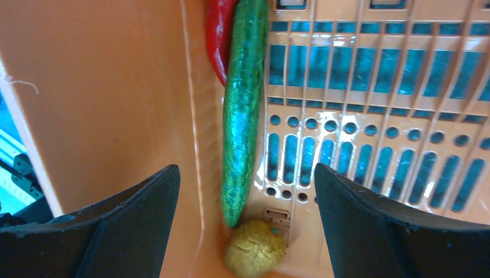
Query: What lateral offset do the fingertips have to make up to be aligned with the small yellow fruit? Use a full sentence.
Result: Measured sideways from the fingers, the position of the small yellow fruit is 0.9 cm right.
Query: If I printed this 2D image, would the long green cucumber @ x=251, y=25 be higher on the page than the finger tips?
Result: Yes.
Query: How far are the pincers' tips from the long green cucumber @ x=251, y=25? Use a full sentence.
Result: The Euclidean distance from the gripper fingertips to the long green cucumber is 9.9 cm.
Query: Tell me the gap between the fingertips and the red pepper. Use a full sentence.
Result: The distance separating the red pepper from the fingertips is 10.0 cm.
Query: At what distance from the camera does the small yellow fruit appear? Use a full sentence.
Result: The small yellow fruit lies at roughly 23.6 cm from the camera.
